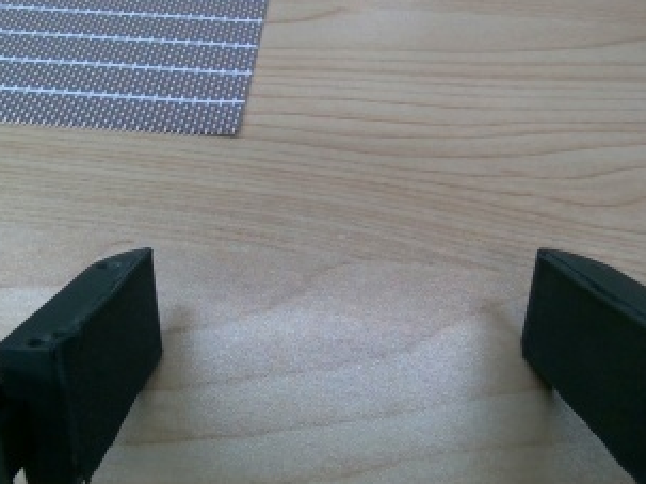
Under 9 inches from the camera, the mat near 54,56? yes
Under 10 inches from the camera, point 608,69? yes
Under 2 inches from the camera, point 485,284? no
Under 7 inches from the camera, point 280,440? yes
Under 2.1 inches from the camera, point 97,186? no
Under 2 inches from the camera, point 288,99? no
